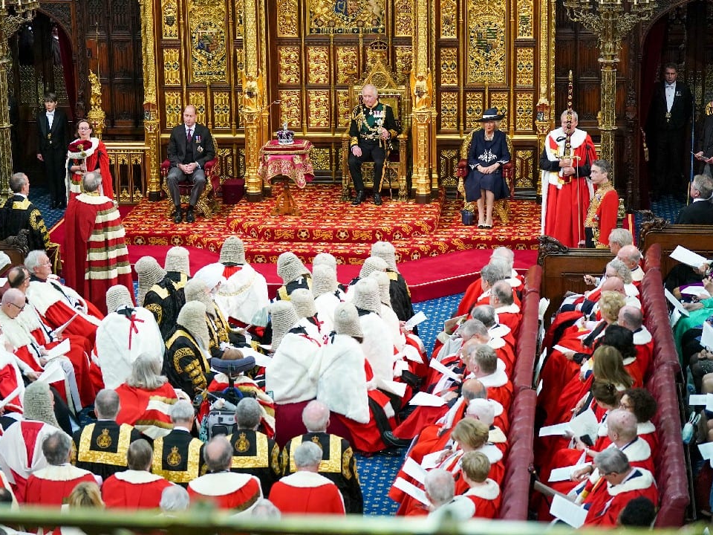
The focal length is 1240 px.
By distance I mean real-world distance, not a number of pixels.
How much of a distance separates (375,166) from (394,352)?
589 cm

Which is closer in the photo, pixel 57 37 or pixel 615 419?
pixel 615 419

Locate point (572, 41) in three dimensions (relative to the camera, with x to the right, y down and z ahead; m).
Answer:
(2.83, -2.97, 16.35)

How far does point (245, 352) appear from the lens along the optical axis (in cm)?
985

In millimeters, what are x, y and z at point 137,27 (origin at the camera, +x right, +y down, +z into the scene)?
(-3051, -3343, 17178)

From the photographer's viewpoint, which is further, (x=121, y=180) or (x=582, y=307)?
(x=121, y=180)

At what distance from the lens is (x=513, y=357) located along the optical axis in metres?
9.32

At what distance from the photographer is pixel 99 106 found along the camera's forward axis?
16739 mm

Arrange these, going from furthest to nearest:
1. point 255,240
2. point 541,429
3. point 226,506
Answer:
1. point 255,240
2. point 541,429
3. point 226,506

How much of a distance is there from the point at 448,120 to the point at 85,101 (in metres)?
5.14

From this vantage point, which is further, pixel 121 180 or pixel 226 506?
pixel 121 180

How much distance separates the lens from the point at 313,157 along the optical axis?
1724cm

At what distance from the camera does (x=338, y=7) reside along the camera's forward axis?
16.8m

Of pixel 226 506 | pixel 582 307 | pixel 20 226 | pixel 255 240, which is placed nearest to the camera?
pixel 226 506

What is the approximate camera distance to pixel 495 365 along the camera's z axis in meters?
8.40

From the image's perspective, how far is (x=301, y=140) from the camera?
636 inches

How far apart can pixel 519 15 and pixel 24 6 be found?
6457 mm

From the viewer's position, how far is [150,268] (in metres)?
10.5

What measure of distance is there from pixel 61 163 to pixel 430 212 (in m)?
5.48

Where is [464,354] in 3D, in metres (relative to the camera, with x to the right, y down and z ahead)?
(0.76, 0.61, 8.78)

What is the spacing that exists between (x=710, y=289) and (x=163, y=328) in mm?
4524

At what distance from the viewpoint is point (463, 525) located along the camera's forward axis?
1.52 m

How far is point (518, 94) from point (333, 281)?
6.91m
